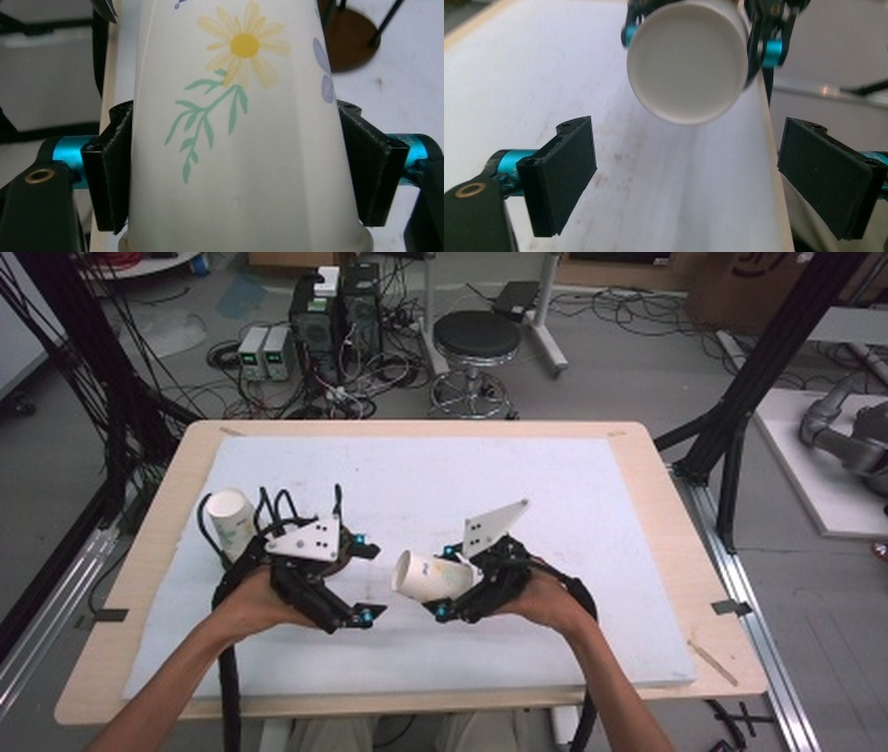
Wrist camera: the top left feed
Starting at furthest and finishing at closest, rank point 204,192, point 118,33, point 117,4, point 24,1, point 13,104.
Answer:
point 24,1 > point 13,104 > point 117,4 > point 118,33 > point 204,192

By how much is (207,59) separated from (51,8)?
183.7cm

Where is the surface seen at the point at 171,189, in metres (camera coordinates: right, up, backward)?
(-0.012, -0.015, -0.063)

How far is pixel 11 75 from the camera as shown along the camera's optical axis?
1.150m

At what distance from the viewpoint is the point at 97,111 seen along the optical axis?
102.4 cm

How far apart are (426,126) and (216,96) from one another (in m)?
0.249

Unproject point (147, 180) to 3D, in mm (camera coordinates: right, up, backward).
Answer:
(-19, -14, -67)

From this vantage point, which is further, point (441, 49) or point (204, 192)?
point (441, 49)

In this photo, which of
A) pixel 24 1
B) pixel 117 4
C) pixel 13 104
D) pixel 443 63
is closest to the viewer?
pixel 443 63

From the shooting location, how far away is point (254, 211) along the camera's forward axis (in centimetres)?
6.0

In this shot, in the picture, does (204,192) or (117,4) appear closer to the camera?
(204,192)

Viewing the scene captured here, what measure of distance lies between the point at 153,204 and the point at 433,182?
0.067m

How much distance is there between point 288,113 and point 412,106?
244mm

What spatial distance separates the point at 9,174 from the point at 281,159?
1.434 feet

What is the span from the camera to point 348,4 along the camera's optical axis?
0.344 metres

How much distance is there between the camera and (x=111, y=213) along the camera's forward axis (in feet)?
0.247

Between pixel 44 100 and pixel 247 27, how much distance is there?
1231mm

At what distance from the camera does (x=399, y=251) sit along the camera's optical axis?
184mm

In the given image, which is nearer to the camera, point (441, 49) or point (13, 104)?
point (441, 49)

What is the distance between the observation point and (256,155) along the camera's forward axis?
0.062m

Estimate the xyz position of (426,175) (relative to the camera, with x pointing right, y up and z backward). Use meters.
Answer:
(0.050, -0.012, -0.069)

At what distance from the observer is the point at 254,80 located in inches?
2.58

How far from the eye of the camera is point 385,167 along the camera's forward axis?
73 mm
